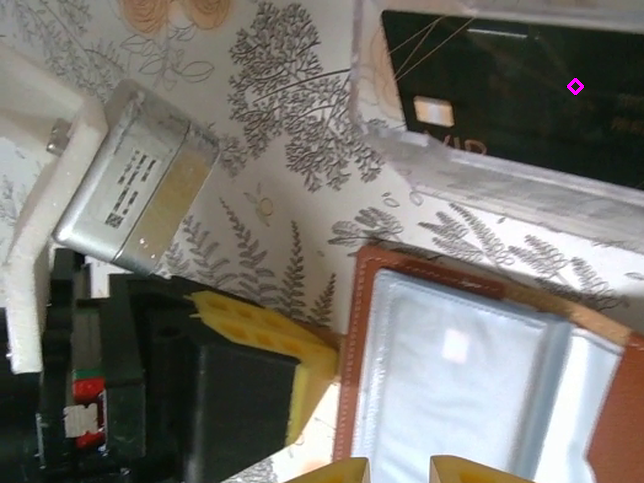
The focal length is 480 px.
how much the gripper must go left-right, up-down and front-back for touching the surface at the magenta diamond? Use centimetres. right: 3.9; up: 6.9; forward: 4.3
